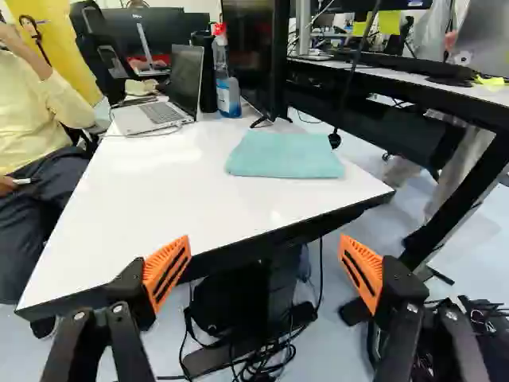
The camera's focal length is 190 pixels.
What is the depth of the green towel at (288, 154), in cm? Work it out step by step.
Actual size ≈ 25.3 cm
Endpoints: (231, 152), (336, 157)
Apparent size = sqrt((336 - 231)^2 + (157 - 152)^2) = 105 px
Depth = focal length * actual size / apparent size = 190 * 25.3 / 105 = 45.8 cm
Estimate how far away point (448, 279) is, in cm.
100.1
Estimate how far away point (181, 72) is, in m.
0.716
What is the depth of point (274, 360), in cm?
73.2
